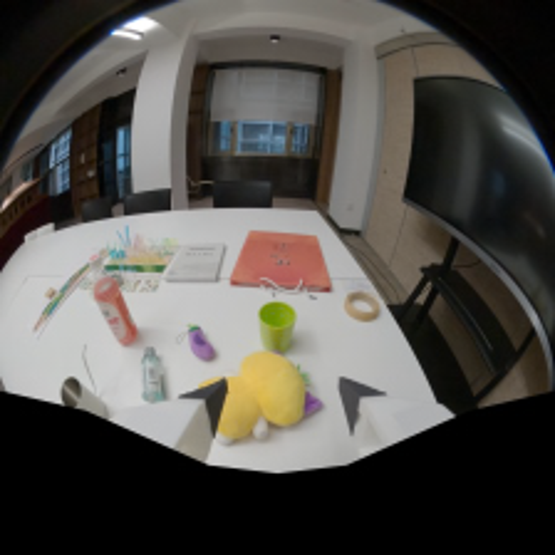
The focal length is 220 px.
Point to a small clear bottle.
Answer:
(152, 372)

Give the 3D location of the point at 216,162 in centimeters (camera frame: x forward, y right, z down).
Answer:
(425.9, -137.6, -264.6)

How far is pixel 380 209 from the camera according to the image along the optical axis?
2.38 m

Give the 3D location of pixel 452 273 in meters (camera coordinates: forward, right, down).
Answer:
(1.016, 1.084, -0.033)

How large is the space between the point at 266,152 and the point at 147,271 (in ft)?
14.94

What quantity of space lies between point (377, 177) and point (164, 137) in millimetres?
2773

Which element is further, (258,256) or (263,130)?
(263,130)

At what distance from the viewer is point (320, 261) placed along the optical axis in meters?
0.74

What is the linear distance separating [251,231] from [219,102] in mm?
4540

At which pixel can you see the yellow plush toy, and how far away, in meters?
(263, 395), 0.282 meters

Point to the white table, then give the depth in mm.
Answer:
(410, 360), 419 mm

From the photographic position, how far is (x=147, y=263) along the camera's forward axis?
2.083 ft

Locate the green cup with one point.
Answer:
(276, 325)

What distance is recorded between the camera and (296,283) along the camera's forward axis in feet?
2.04

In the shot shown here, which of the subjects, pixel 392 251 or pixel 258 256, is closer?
pixel 258 256

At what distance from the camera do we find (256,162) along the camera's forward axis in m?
4.35

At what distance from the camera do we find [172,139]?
6.854 feet

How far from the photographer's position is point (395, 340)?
47.3cm

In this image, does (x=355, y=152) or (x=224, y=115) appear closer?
(x=355, y=152)

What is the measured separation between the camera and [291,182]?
4662mm

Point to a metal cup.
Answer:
[78,395]

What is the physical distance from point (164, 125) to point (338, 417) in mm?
3072
